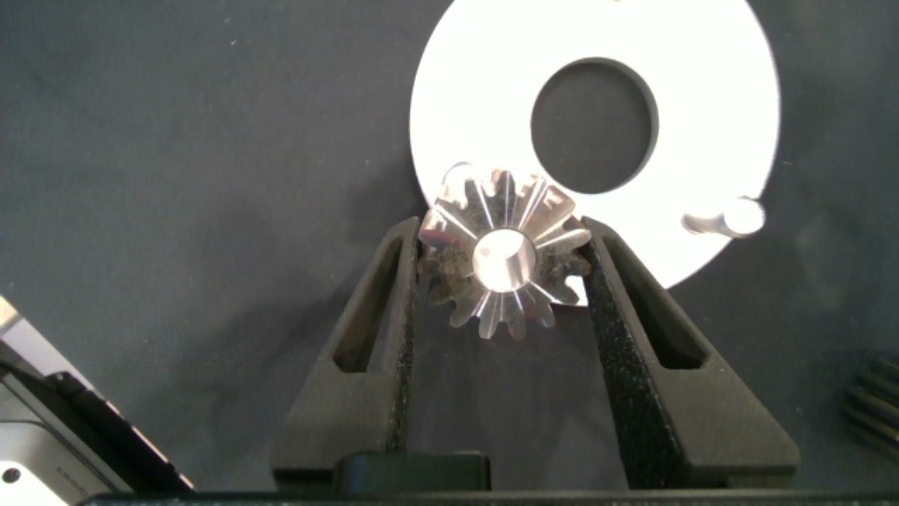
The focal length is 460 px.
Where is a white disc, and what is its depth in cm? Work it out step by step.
Location: (688, 44)
Endpoints: (412, 143), (776, 143)
Size in pixels = 776 - 412 = 364 px
Actual size ≈ 13.5 cm
Distance = focal length * actual size / size in pixels = 460 * 13.5 / 364 = 17.1 cm
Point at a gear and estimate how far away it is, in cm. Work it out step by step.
Location: (500, 232)
Endpoints: (424, 253), (576, 253)
Size in pixels = 576 - 424 = 152 px
Actual size ≈ 3.6 cm
Distance = focal length * actual size / size in pixels = 460 * 3.6 / 152 = 10.9 cm
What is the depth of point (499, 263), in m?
0.108
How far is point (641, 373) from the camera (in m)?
0.078
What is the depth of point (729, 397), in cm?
7.1
